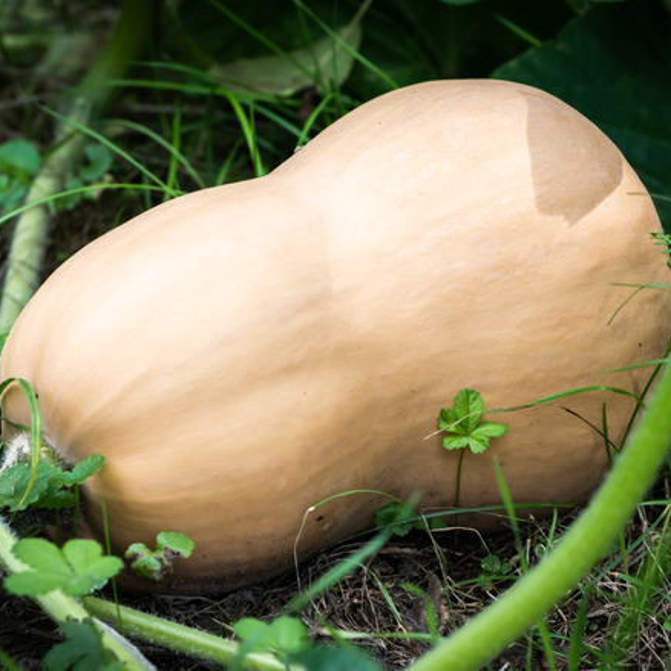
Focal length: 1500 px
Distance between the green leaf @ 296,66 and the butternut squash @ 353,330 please Measured point to point, the green leaf @ 296,66 and the butternut squash @ 353,330 are 21.2 cm apart.
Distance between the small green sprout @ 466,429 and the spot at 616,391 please Measured point to point, the small green sprout @ 466,429 and the spot at 616,391 are 5.4 cm apart.
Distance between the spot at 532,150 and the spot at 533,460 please Measured point to point, the spot at 532,150 and the spot at 533,460 are 11.0 cm apart.
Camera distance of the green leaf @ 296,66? The range from the camera to the green leaf @ 296,66 is 69.2 cm.
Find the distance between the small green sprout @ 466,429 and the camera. In camera coordinates, the small green sprout @ 466,429 has a depth of 52.6 cm.
